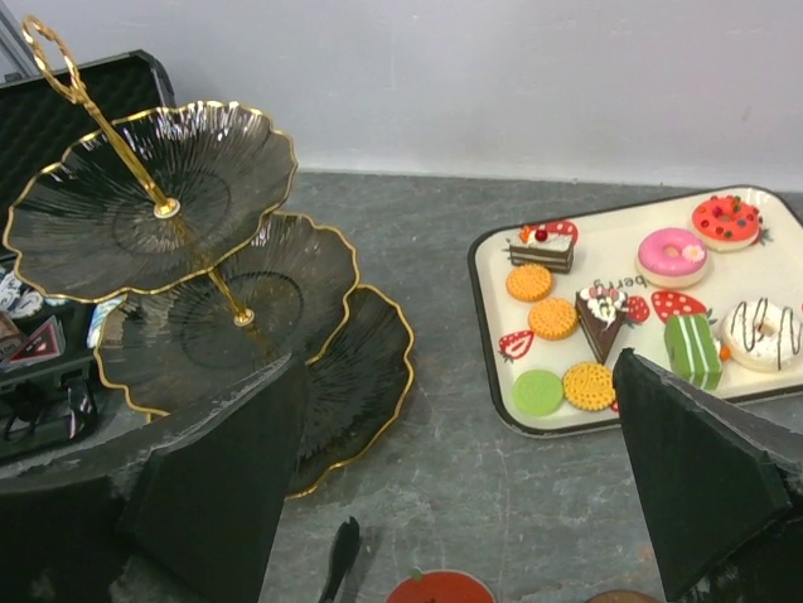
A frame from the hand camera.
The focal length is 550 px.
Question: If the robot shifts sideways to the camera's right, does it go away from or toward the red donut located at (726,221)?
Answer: toward

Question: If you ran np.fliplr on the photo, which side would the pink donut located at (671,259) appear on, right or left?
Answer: left

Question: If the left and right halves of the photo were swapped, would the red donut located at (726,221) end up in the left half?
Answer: yes

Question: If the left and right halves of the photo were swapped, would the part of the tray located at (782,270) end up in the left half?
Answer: yes

